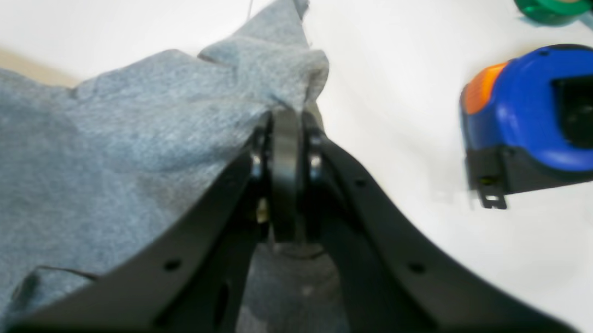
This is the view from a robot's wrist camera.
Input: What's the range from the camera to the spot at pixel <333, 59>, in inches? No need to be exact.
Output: 8 inches.
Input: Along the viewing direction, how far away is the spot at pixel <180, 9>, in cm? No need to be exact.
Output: 21 centimeters.
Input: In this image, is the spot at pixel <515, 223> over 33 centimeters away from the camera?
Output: Nope.
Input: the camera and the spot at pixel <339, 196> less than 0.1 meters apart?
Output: Yep.
